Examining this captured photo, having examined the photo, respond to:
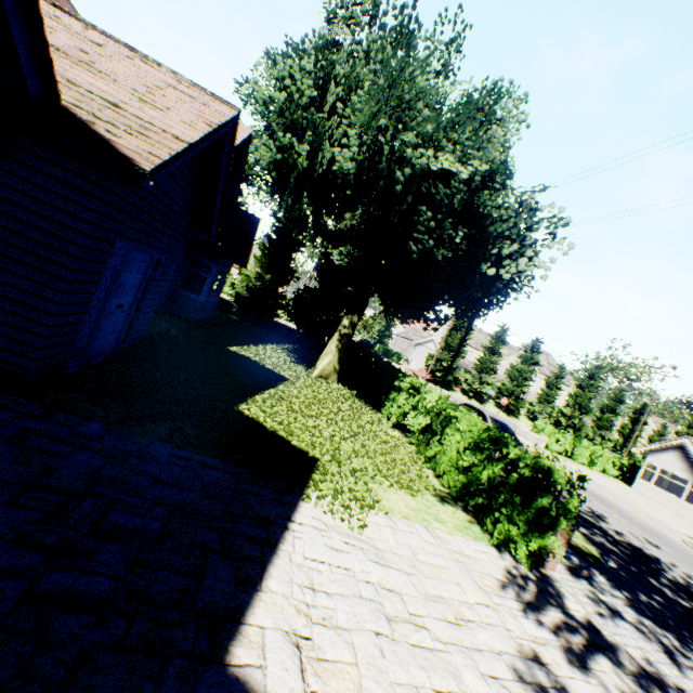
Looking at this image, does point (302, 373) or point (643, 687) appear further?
point (302, 373)

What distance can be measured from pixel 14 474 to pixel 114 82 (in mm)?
5389

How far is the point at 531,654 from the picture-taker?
3914mm

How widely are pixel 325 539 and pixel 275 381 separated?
6.90m

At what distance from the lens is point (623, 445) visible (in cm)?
5284

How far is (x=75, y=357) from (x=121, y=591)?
16.4 feet

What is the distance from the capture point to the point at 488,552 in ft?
19.3

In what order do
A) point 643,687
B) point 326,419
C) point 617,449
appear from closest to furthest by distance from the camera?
point 643,687 < point 326,419 < point 617,449

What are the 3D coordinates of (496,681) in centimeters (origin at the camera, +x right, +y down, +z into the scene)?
(144, 323, 334)

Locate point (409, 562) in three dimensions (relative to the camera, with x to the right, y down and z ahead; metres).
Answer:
(0.84, 2.87, 4.61)

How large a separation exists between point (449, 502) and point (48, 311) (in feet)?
25.4

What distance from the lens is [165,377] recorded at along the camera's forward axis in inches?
277

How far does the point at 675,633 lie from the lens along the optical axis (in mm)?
5879

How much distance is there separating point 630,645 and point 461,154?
9.72 meters

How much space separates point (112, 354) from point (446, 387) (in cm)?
4471

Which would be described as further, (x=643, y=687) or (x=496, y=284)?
(x=496, y=284)

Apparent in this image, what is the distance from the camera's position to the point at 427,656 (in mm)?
3262

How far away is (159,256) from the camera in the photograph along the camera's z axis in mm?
7410

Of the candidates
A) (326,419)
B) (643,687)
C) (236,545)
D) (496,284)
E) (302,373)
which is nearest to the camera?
(236,545)

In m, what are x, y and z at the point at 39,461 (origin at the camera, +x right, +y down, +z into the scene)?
(-3.09, 1.16, 3.49)

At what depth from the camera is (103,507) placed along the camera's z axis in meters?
3.29

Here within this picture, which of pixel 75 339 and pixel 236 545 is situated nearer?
pixel 236 545

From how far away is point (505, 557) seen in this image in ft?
19.7
